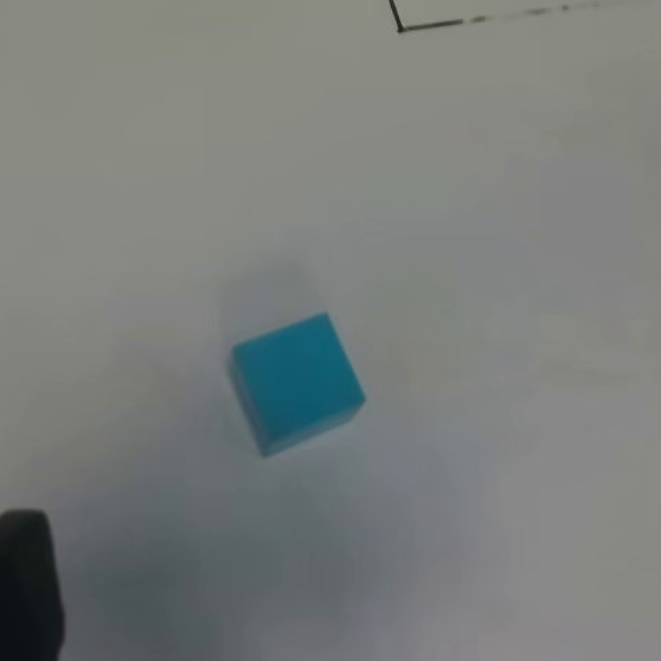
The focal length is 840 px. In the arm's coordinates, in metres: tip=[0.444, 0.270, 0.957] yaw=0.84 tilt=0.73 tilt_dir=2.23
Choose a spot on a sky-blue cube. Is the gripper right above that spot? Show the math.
Sky-blue cube: pixel (297, 383)
Spot straight below the gripper: (290, 583)
Error right in the picture ~ -0.002 m
Error up in the picture ~ 0.071 m
Picture right, in the arm's axes = (cos(yaw), sin(yaw)) = (cos(0.84), sin(0.84)) = (0.667, 0.745)
Picture up, in the arm's axes = (-sin(yaw), cos(yaw)) = (-0.745, 0.667)
Move = error right * picture right + error up * picture up = -0.002 * (0.667, 0.745) + 0.071 * (-0.745, 0.667) = (-0.054, 0.046) m
Target = tip + move = (0.444, 0.270) + (-0.054, 0.046) = (0.390, 0.316) m
Distance to move = sqrt((-0.054)**2 + 0.046**2) = 0.071 m
Lined up (within 0.02 m)? 0.071 >= 0.02, so no
